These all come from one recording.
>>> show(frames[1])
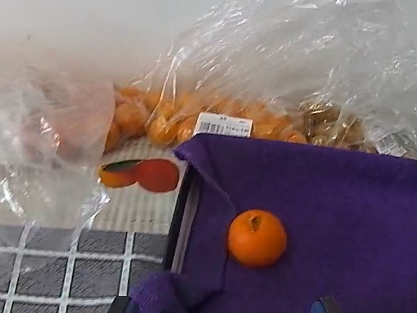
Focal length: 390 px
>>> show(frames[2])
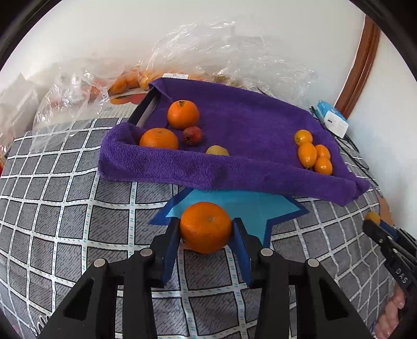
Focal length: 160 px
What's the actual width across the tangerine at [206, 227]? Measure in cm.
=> 3.7 cm
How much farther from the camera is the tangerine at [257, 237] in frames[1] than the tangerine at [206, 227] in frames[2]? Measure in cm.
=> 16.3 cm
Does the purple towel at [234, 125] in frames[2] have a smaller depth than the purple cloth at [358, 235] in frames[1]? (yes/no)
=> Yes
